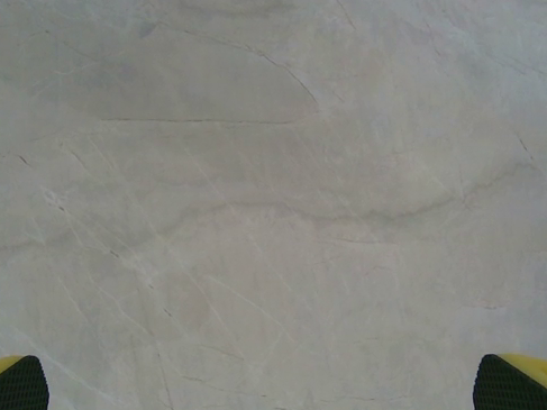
The spot at pixel (57, 219) and the spot at pixel (488, 282): how much farther off is the second one, in mm? Number only. Answer: 91
Based on this photo, what's the distance between the spot at pixel (366, 326) and the spot at pixel (399, 312), in mm? Number only. Answer: 24
is the spot at pixel (399, 312) behind the spot at pixel (204, 172) depth-wise
Answer yes or no. Answer: yes
What depth does the camera see the spot at pixel (366, 326) at, in mm? Number only. Answer: 257
What distance is the spot at pixel (412, 367) from the camera at, in mm? Number only. Answer: 266
Could you work out the distance between the spot at pixel (488, 282) and the spot at pixel (57, 219), in mm? Number only. Answer: 262
